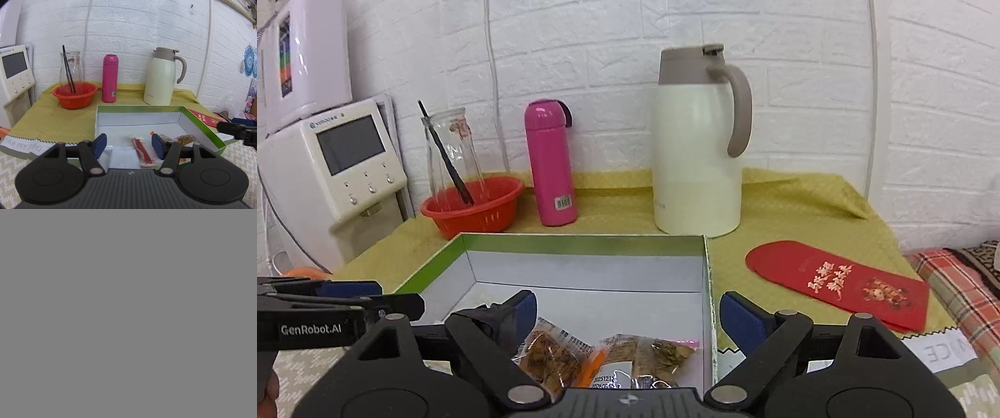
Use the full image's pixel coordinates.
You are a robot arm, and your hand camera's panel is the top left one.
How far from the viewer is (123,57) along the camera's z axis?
1.672 feet

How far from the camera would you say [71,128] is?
0.304 metres

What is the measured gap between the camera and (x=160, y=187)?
4.5 centimetres

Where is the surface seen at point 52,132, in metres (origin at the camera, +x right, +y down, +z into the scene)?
(-0.221, 0.071, 0.275)

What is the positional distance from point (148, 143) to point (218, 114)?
71.9cm

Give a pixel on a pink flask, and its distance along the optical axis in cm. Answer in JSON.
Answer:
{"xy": [110, 78], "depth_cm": 45.8}

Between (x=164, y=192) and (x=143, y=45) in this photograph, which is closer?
(x=164, y=192)

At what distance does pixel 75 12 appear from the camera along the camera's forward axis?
36.2 centimetres

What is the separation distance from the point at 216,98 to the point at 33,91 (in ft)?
3.856

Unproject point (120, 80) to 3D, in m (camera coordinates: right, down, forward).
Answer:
(-0.055, -0.122, 0.558)

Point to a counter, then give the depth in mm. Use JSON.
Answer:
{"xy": [48, 115], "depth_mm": 337}

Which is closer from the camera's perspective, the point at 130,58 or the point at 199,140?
the point at 199,140

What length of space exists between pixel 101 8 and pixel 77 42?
0.187 metres

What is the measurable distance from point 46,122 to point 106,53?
373mm

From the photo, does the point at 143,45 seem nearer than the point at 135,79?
Yes

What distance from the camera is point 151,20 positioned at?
448 millimetres

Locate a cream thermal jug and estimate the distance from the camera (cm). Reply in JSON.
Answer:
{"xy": [160, 78], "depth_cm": 47.0}

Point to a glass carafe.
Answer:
(71,69)

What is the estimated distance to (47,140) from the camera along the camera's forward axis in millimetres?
243

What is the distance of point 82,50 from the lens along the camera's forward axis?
0.457 metres

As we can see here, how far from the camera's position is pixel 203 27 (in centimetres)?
48.9
